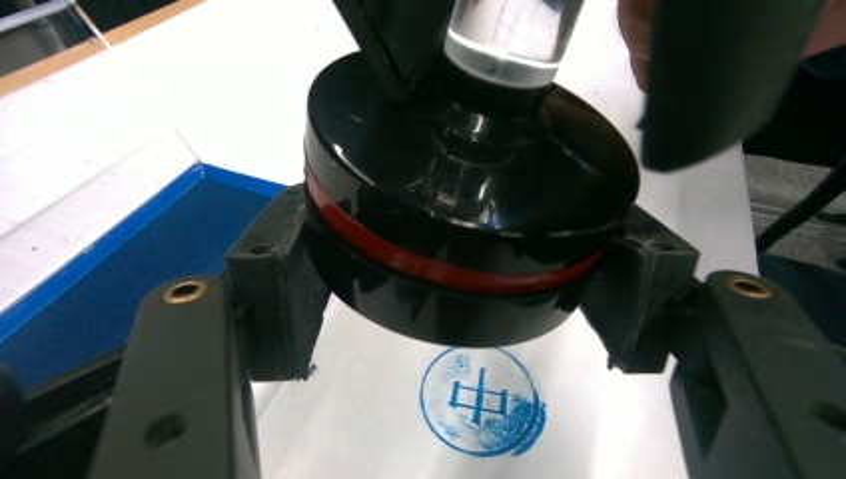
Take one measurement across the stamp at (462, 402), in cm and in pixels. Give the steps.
Actual span: about 4.1 cm
Edge pixels: (420, 402), (541, 402)
Span in the image = 541 - 420 = 121 px
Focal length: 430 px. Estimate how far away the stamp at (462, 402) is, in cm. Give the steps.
Distance from the camera = focal length * actual span / span in the image = 430 * 4.1 / 121 = 14.6 cm
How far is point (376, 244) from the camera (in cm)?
6.3
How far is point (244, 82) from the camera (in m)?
0.33
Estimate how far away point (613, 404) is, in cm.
14.4
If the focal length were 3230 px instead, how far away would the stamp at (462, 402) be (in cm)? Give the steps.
Distance from the camera = focal length * actual span / span in the image = 3230 * 4.1 / 121 = 109.4 cm
